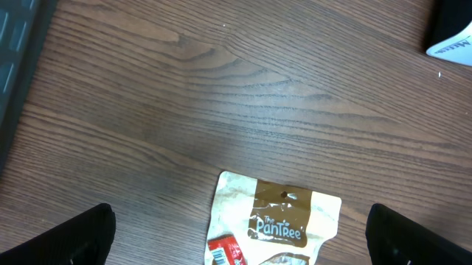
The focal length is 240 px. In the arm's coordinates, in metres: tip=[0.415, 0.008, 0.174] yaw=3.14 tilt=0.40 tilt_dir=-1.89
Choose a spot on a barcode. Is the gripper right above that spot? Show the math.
Barcode: pixel (218, 252)
Where the gripper would land: (216, 150)
Offset right in the image ≈ 0.002 m
Offset up in the image ≈ -0.112 m
Image right, in the arm's axes = (cos(yaw), sin(yaw)) = (cos(3.14), sin(3.14)) = (-1.000, 0.002)
Image up, in the arm's axes = (-sin(yaw), cos(yaw)) = (-0.002, -1.000)
Move = offset right × image right + offset up × image up = 0.002 × (-1.000, 0.002) + (-0.112) × (-0.002, -1.000) = (-0.002, 0.112) m
New position = tip + move = (0.415, 0.008) + (-0.002, 0.112) = (0.413, 0.120) m
Length of the move = √((-0.002)² + 0.112²) = 0.112 m
Lined up (within 0.02 m)? 0.112 ≥ 0.02, so no
